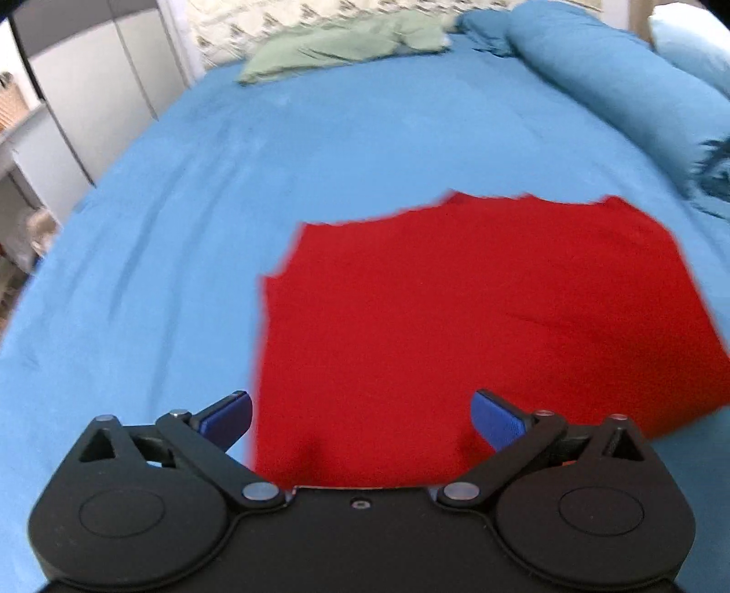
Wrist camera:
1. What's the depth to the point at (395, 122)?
It's roughly 486 mm from the lens.
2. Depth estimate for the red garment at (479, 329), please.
Approximately 251 mm.
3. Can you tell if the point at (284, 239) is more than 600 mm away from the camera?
nope
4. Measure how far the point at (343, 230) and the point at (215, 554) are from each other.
That's roughly 329 mm.
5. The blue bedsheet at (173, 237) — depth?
393 mm.
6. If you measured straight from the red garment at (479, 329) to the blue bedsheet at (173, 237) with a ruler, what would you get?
It comes to 392 mm.
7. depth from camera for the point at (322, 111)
It's roughly 560 mm from the lens.
